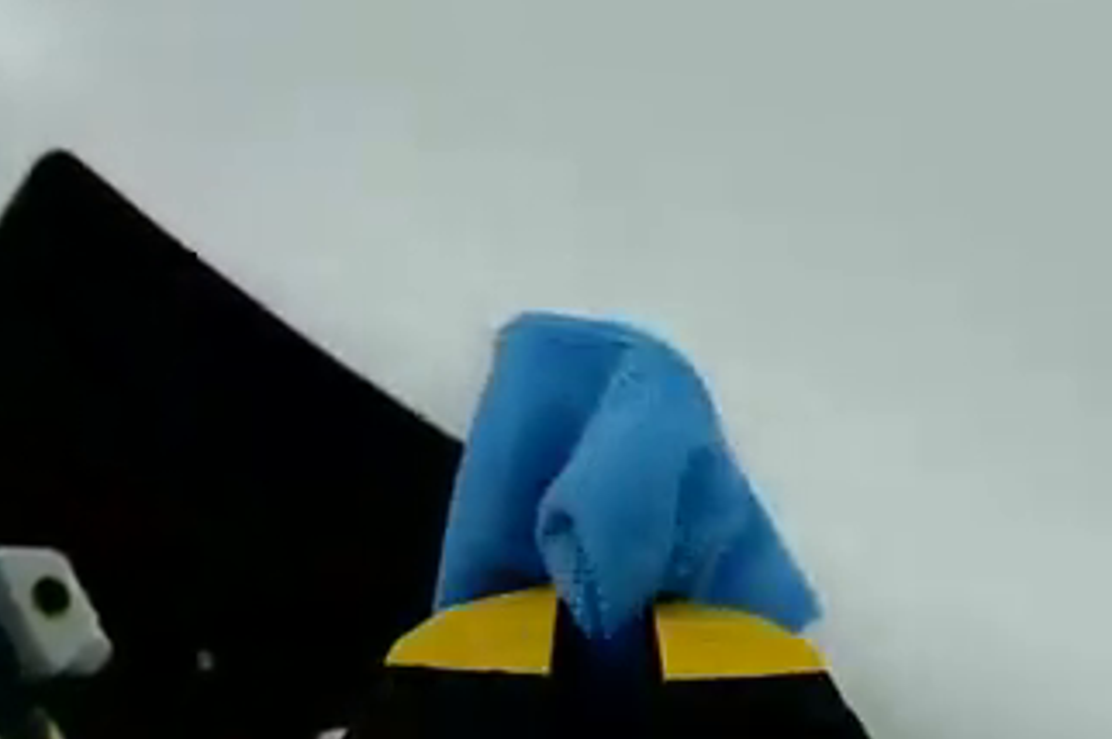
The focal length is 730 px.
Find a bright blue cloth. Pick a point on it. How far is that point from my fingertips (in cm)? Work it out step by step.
Where the fingertips would meet: at (631, 562), depth ≈ 12.8 cm
Bright blue cloth: at (602, 485), depth ≈ 10.3 cm
Ahead = object depth - fingertip depth = 10.3 - 12.8 = -2.5 cm
Right of the fingertips ≈ -0.7 cm
Down from the fingertips ≈ -2.3 cm
Straight-line distance = √(ahead² + right² + down²) = √((-2.5)² + (-0.7)² + (-2.3)²) = 3.5 cm
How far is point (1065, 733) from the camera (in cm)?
10.3
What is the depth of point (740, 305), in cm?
14.7
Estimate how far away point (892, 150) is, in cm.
15.4
